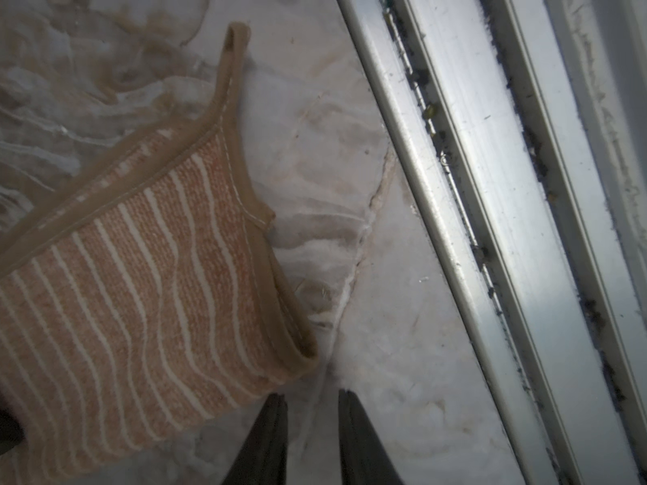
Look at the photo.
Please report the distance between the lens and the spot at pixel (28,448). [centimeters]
14.0 centimeters or so.

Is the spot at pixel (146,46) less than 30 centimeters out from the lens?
yes

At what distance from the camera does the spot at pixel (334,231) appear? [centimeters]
Roughly 11.3 centimeters from the viewpoint.

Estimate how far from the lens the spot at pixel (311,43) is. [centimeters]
10.4 centimeters, roughly.

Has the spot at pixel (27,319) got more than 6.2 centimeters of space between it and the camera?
yes

